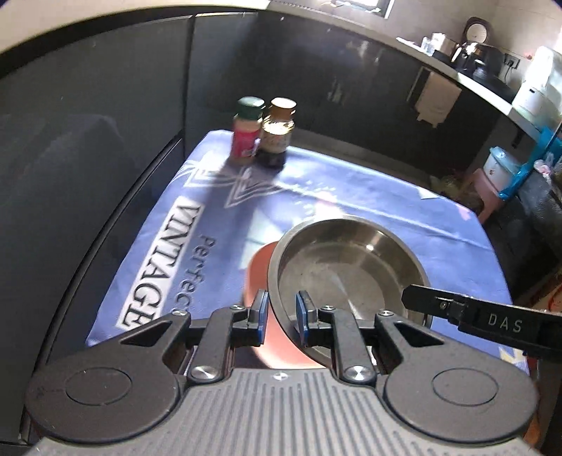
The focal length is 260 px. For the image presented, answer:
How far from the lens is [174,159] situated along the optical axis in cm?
59.8

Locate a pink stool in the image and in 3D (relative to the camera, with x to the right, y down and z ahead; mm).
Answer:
(488, 196), at (868, -162, 844)

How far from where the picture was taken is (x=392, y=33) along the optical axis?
1.260m

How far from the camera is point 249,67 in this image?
1057 mm

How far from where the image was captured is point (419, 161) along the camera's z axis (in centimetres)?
137.6

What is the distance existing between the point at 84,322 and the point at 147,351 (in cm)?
40.5

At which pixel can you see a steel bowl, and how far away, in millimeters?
(347, 270), 197 millimeters

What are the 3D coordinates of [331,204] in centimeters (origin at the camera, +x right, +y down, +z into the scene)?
(7.0, -4.3, 36.4)

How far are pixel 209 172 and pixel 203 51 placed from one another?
0.401 metres

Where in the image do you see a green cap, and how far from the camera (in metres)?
(250, 107), 0.317 metres

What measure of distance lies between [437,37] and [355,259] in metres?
1.756

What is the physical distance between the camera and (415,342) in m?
0.079

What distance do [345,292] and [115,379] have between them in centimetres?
16.4

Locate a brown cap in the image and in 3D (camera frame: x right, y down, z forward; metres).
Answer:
[283, 107], at (0.004, -0.172, 0.326)

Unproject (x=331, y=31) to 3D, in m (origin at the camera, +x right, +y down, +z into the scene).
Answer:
(0.237, -0.969, 0.957)

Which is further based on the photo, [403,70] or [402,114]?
[402,114]

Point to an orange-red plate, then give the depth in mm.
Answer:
[258, 274], 235 mm

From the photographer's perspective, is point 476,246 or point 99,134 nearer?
point 99,134

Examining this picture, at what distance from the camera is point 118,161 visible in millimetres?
363

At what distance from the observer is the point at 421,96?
1.022m

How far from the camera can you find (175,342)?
7.5cm

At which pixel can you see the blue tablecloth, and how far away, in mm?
(351, 196), 385 mm
